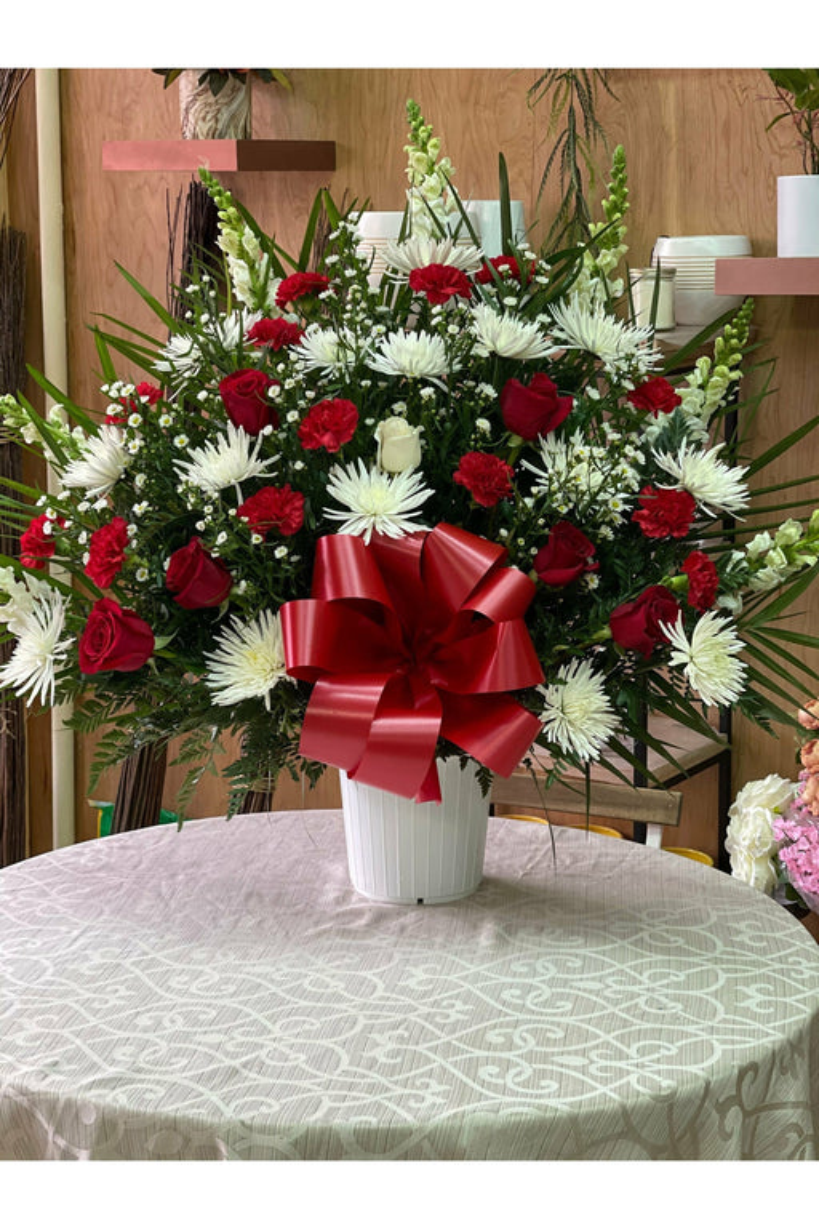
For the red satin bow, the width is 0.3 meters.
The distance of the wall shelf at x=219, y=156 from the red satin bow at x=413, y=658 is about 2.0 meters.
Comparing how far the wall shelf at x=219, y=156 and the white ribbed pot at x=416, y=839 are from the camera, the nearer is the white ribbed pot.
